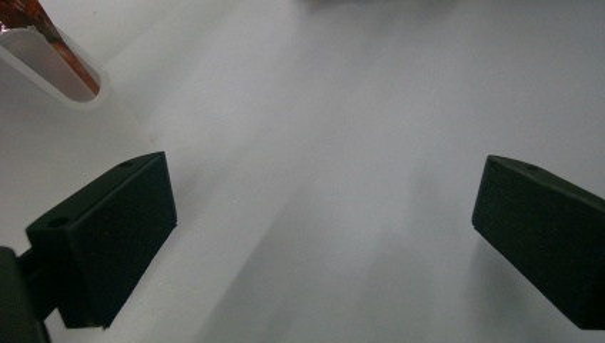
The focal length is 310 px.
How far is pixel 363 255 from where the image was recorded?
121 mm

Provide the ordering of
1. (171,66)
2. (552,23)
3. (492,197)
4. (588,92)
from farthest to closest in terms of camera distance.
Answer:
(171,66) → (552,23) → (588,92) → (492,197)

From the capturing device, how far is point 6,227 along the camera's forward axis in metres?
0.111

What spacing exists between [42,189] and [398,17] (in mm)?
207

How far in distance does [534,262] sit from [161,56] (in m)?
0.234

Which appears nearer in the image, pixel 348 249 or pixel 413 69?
pixel 348 249

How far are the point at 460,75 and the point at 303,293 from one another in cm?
13.6

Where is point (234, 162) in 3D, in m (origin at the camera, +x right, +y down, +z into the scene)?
(-0.034, -0.005, 0.156)

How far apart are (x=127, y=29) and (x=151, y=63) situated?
0.197ft

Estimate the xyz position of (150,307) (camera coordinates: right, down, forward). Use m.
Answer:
(-0.061, 0.055, 0.124)

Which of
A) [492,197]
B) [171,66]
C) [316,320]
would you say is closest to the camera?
[492,197]

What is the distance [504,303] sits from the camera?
0.343ft

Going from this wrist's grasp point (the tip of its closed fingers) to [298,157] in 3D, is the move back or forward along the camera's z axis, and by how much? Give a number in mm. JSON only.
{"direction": "forward", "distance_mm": 40}

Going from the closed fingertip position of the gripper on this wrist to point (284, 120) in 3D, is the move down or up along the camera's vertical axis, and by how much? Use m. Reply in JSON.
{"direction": "up", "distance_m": 0.029}

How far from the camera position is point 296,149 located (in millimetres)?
154

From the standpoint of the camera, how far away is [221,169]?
0.155m

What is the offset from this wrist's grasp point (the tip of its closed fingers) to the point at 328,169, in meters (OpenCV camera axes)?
(0.002, -0.003, 0.034)

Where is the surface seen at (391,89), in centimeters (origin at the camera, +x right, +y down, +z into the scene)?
(4.8, -4.4, 16.6)

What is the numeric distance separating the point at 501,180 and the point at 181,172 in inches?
5.44

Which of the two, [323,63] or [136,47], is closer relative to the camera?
[323,63]

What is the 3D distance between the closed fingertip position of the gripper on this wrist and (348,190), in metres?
0.029

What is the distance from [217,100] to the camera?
0.183 metres

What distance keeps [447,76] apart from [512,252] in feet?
0.368

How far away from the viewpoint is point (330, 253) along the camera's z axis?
0.124 m

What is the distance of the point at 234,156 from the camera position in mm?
158

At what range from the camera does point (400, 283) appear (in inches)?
4.46

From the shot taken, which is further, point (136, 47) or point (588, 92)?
point (136, 47)
